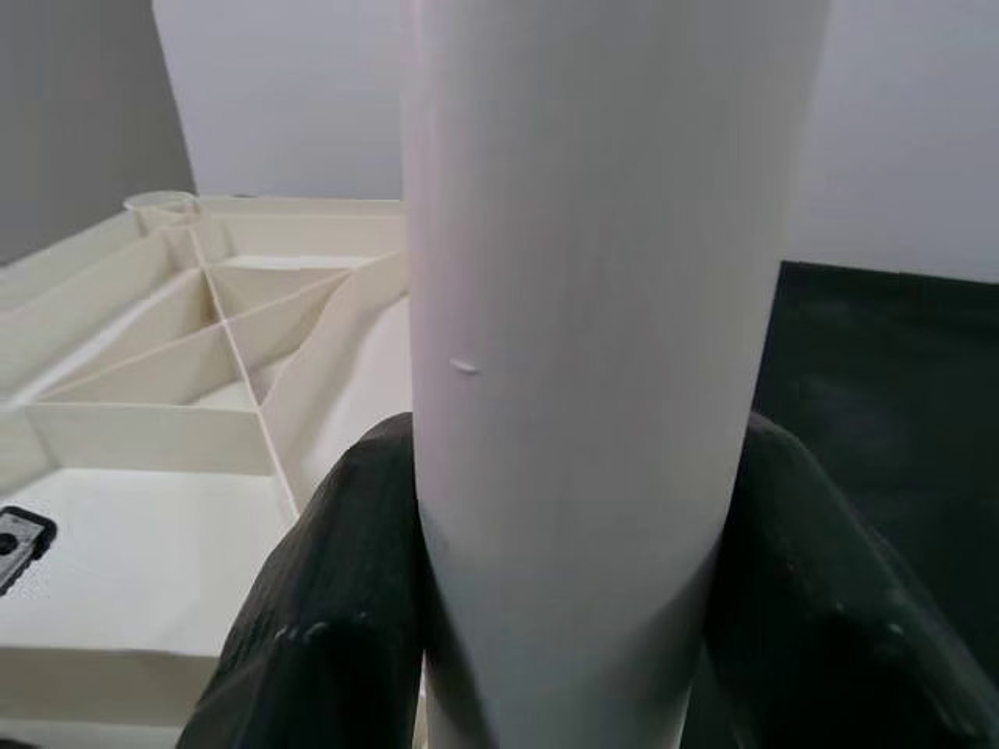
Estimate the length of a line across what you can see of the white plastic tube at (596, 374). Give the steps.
Physical size ~ 3.3 cm
Edge pixels: (414, 374), (754, 374)
Size in pixels = 754 - 414 = 340 px
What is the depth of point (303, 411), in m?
0.28
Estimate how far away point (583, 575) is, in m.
0.06
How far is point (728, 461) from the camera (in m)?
0.06
